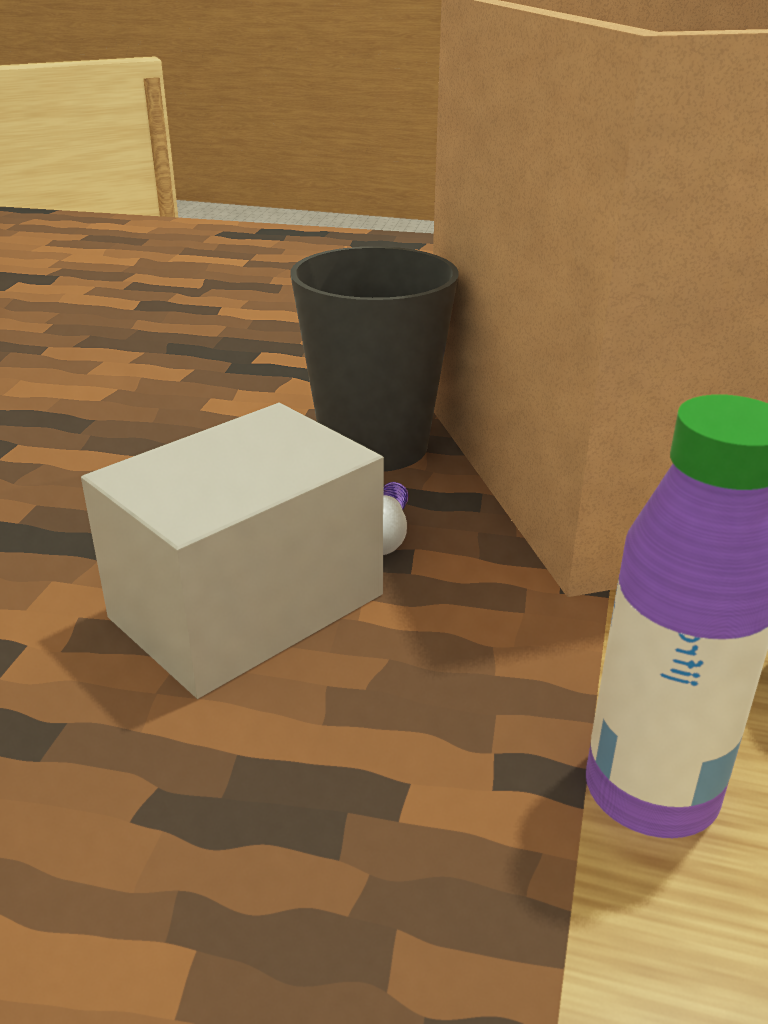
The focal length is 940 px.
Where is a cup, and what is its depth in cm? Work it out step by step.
Pixel: (376, 343)
Edge pixels: (303, 343), (441, 368)
Size in pixels = sqrt((441 - 303)^2 + (368 - 343)^2) = 140 px
Actual size ≈ 7.2 cm
Depth = focal length * actual size / size in pixels = 940 * 7.2 / 140 = 48.3 cm
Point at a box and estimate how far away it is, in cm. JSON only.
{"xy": [237, 541], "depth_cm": 33.7}
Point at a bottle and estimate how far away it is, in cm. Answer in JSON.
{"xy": [687, 627], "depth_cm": 26.0}
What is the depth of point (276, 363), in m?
0.626
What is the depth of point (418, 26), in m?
3.500
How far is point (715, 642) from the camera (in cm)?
26.0
